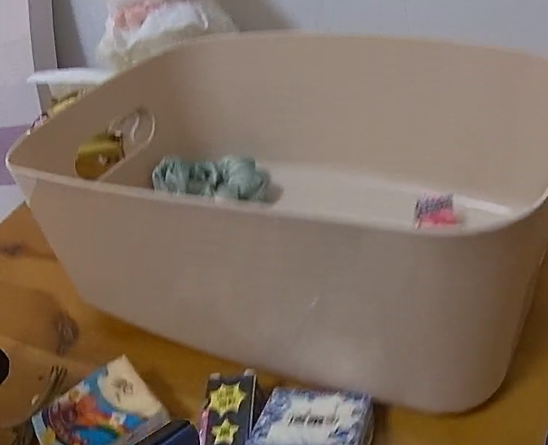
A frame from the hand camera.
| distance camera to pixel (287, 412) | 9.0in |
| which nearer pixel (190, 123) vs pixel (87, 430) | pixel (87, 430) |
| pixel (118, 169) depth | 15.3in |
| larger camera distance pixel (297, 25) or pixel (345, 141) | pixel (297, 25) |
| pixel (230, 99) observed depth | 16.7in |
